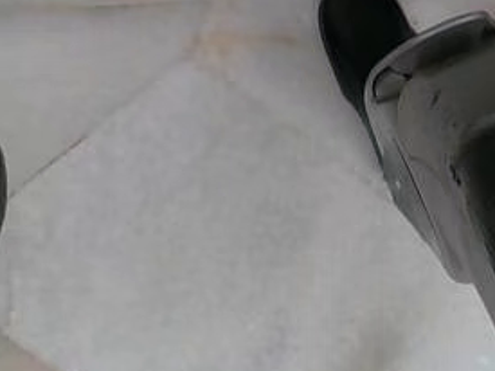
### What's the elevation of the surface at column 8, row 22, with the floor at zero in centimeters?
It's 0.0 centimeters up.

